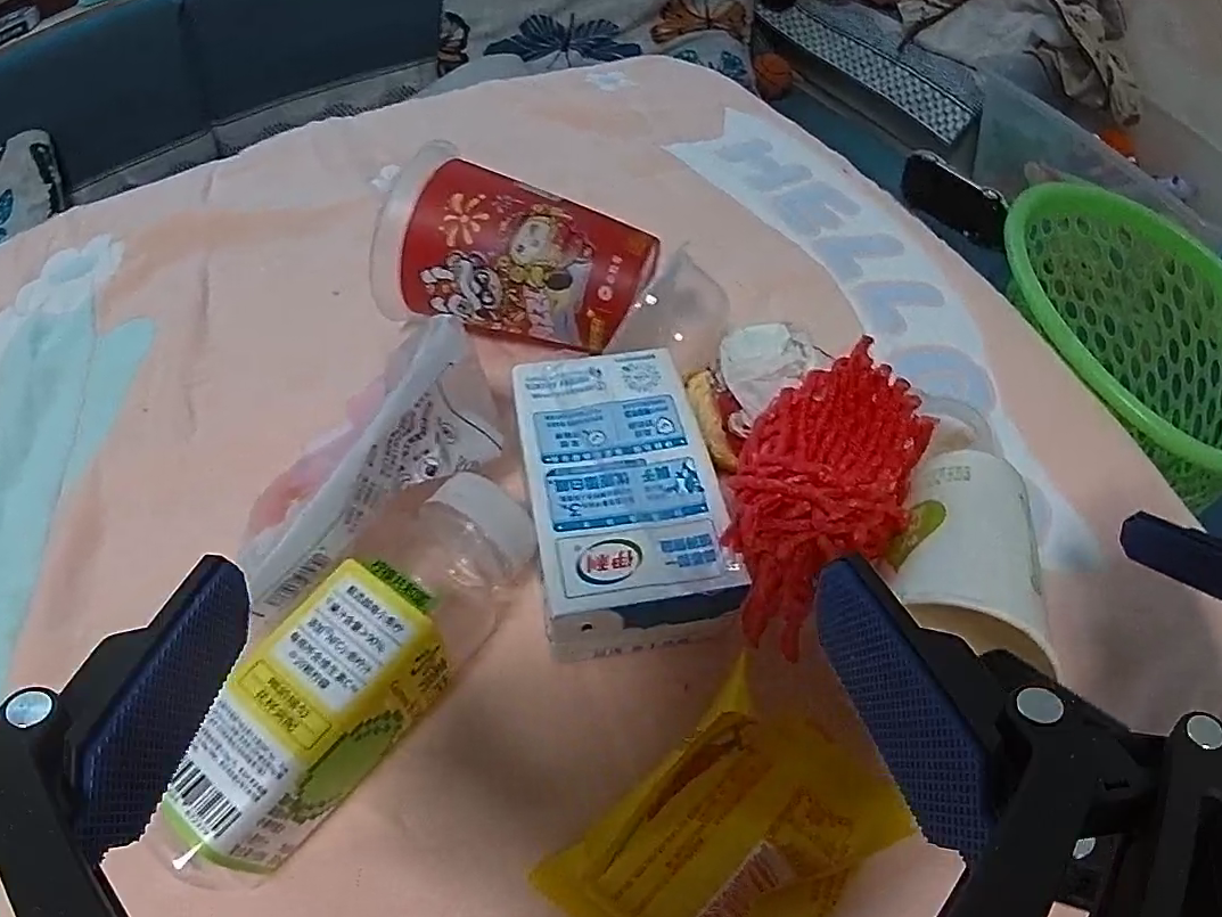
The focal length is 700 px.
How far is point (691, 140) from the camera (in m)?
0.47
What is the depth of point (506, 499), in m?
0.23
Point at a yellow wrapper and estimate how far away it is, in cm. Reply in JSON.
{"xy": [713, 872], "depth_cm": 14.4}
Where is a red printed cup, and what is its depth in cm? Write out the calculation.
Location: (473, 244)
Opposite edges: (383, 214), (623, 320)
Size in the image = √((623 − 383)² + (320 − 214)²) = 262 px
Real size ≈ 11.3 cm
Distance from the camera = focal length × real size ÷ size in the image = 700 × 11.3 ÷ 262 = 30.2 cm
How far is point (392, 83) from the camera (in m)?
1.18
